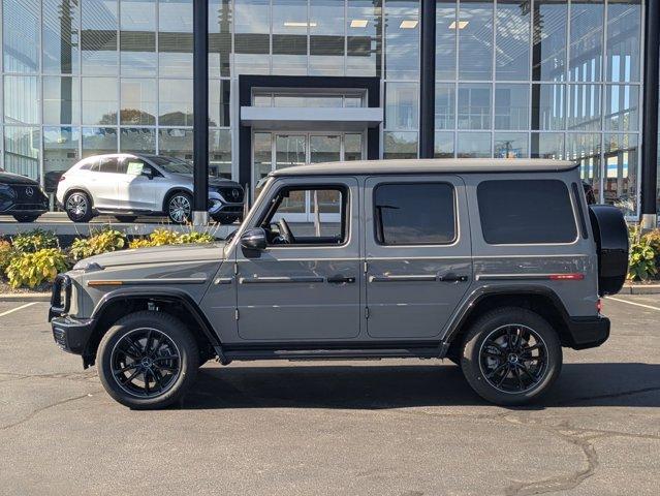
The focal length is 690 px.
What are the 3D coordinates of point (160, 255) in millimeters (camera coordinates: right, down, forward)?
(-1437, 66, 5891)

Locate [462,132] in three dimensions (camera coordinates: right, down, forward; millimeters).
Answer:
(4535, -3951, 23828)

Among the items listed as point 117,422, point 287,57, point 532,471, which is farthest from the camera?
point 287,57

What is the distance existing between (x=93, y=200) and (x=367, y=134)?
986cm

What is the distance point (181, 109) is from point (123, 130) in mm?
2087

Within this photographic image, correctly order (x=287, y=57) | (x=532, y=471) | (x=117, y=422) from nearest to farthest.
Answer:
(x=532, y=471), (x=117, y=422), (x=287, y=57)

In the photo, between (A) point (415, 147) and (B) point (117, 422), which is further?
(A) point (415, 147)

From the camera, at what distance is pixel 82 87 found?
23453 mm

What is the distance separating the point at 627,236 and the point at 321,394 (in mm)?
3036

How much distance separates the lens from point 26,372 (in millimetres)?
7254

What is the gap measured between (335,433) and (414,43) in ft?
66.8

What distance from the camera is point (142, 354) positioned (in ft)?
19.0

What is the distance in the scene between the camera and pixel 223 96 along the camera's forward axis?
76.3ft

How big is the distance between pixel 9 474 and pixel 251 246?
236cm

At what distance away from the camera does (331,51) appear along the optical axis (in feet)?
76.9

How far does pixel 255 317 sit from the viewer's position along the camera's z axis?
226 inches

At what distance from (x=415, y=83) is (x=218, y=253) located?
19.0 metres

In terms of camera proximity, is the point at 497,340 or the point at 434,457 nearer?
the point at 434,457

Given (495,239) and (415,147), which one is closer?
(495,239)

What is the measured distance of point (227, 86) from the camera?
23281mm

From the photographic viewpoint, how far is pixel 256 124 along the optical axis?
2217 cm

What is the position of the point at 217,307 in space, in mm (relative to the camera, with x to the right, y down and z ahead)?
(-929, 490, 5730)

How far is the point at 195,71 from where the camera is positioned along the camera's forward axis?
51.7 ft
